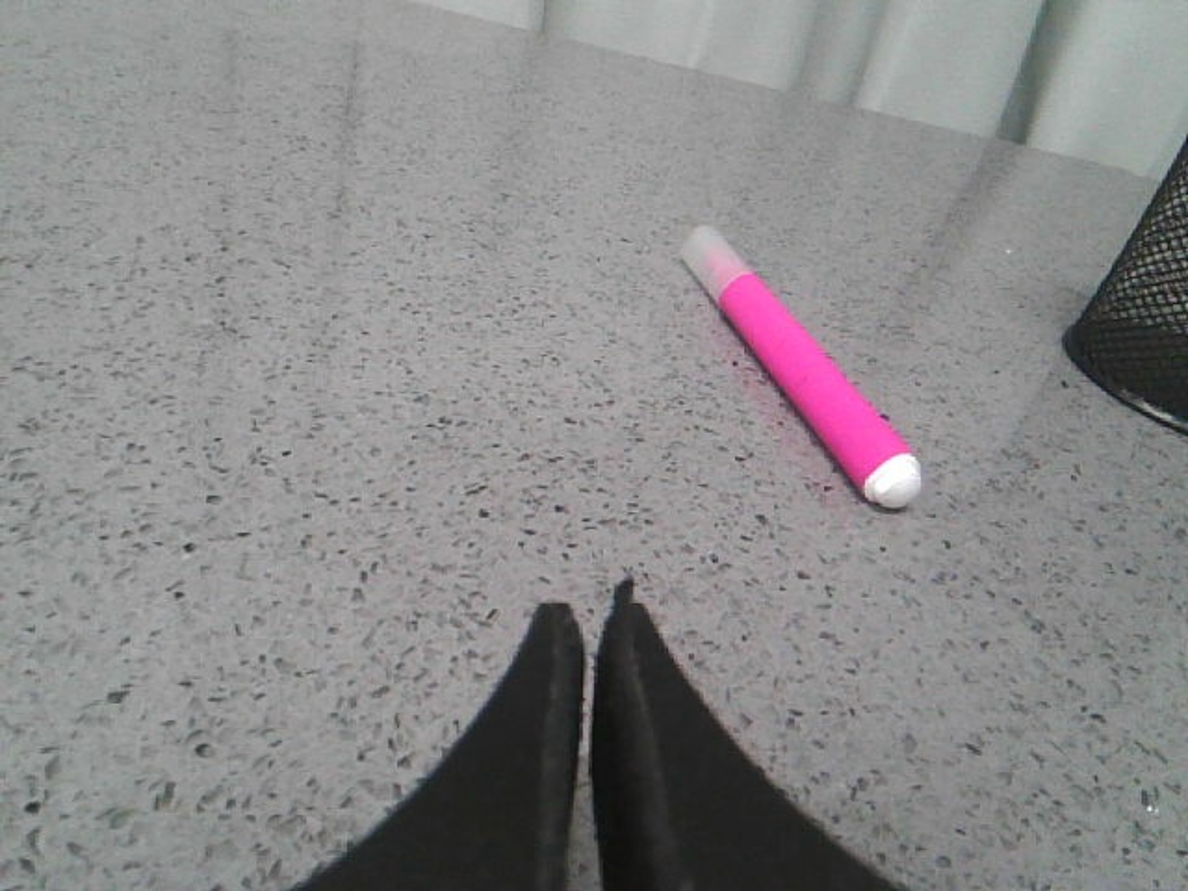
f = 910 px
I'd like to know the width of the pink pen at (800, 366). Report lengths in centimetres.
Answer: 1.6 centimetres
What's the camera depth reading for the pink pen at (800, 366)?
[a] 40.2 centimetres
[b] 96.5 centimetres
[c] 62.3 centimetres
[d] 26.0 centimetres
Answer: d
